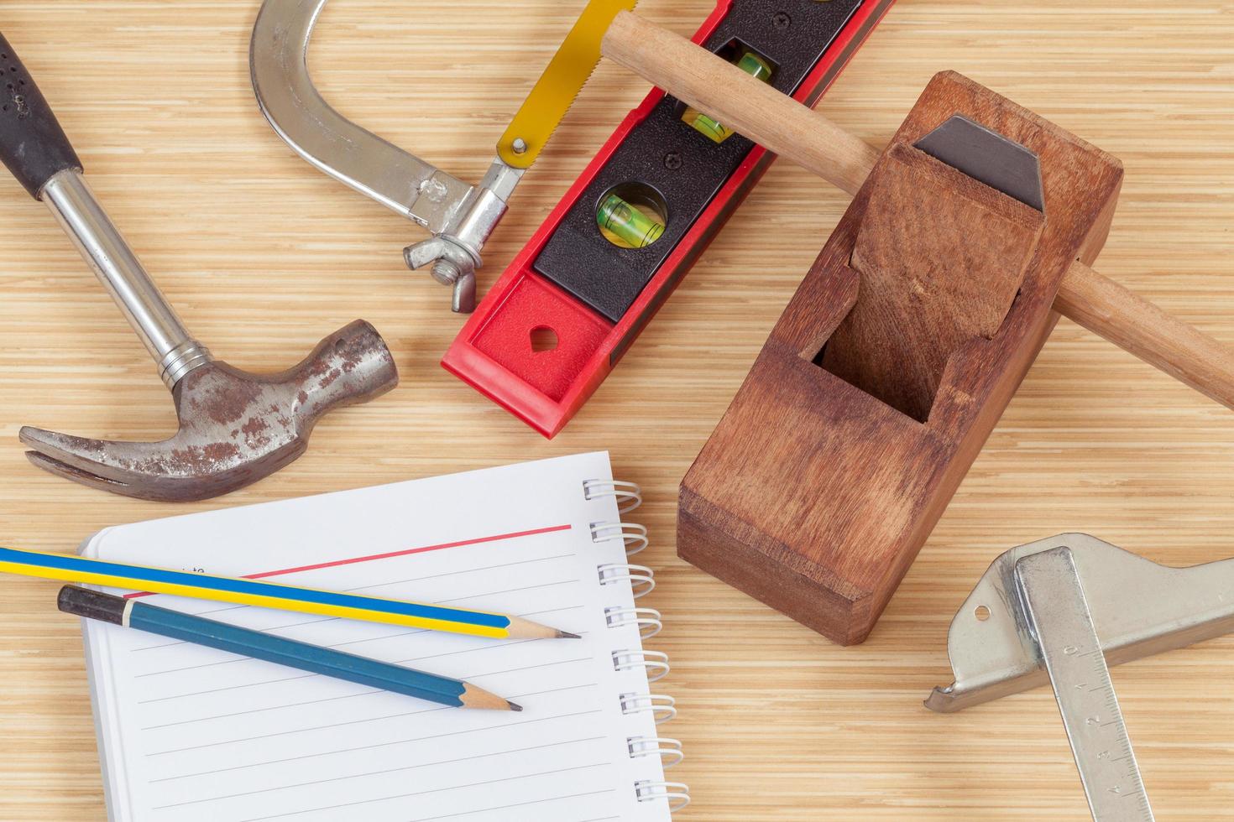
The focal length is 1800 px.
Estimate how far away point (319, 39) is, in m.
0.592
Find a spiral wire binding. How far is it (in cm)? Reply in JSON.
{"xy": [645, 630], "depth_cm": 54.1}
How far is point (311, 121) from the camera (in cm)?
57.7
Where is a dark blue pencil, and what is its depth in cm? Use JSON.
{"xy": [277, 648], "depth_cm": 52.9}
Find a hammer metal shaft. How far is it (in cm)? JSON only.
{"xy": [122, 275], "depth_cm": 55.0}
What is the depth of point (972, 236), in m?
0.468
